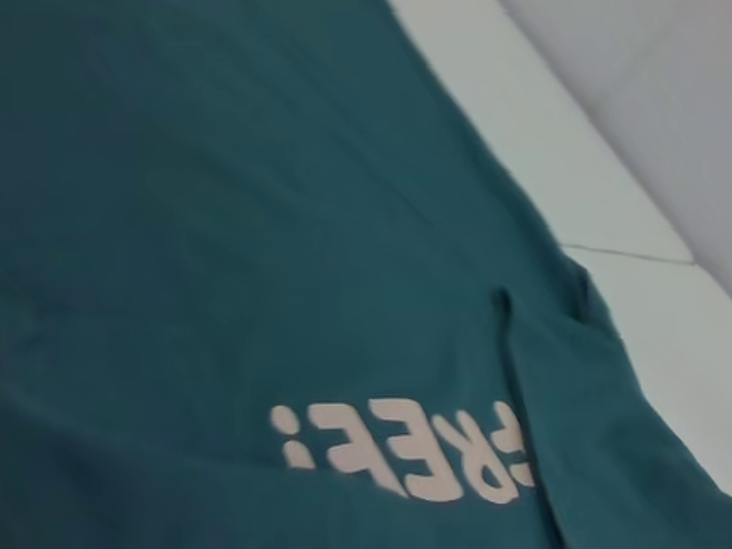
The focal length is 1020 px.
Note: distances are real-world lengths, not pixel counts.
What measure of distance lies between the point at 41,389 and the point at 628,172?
2.496 ft

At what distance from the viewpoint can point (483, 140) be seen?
29.69 inches

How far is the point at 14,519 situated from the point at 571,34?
0.882 m

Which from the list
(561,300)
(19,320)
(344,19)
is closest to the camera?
(19,320)

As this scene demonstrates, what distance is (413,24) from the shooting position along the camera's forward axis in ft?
2.860

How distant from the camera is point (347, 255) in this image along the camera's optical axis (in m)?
0.535

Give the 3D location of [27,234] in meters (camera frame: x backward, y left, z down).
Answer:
(-0.391, 0.128, -0.015)

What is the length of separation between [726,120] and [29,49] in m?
0.664

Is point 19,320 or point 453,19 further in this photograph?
point 453,19

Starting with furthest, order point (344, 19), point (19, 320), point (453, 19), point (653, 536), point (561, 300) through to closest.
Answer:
point (453, 19), point (344, 19), point (561, 300), point (653, 536), point (19, 320)

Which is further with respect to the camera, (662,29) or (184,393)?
(662,29)

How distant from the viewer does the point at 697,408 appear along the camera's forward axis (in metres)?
0.699

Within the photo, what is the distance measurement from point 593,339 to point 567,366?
0.045m

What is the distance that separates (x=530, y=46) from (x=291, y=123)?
0.530 m

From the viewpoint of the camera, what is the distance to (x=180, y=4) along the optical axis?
24.26 inches

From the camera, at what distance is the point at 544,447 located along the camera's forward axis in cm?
51.9

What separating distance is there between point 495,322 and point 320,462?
0.206m

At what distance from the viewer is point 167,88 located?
1.766ft

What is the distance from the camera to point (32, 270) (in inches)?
14.90

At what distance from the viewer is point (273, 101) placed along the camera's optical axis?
606 mm

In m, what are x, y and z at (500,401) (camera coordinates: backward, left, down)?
(-0.532, -0.070, 0.066)

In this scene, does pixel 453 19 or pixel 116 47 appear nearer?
pixel 116 47

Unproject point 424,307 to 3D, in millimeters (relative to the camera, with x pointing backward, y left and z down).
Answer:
(-548, -32, 18)
